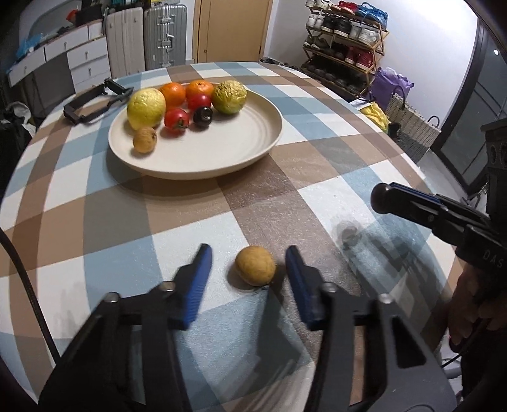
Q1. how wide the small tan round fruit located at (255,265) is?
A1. 2.6 cm

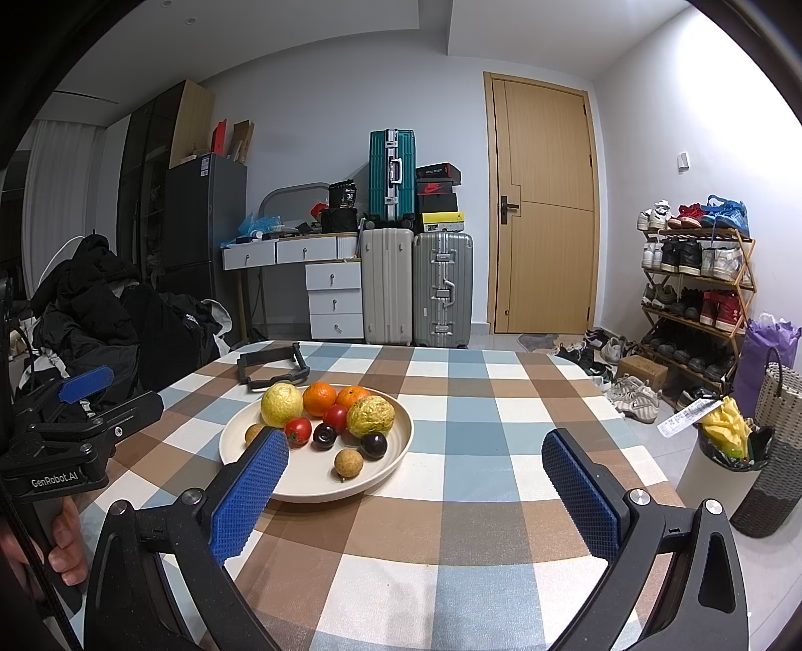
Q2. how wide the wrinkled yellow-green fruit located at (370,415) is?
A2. 4.8 cm

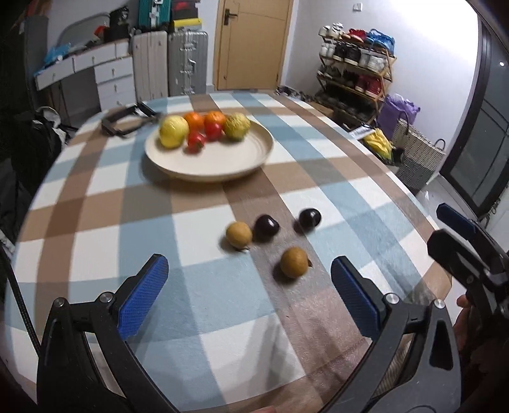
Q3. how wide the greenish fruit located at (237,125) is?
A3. 4.2 cm

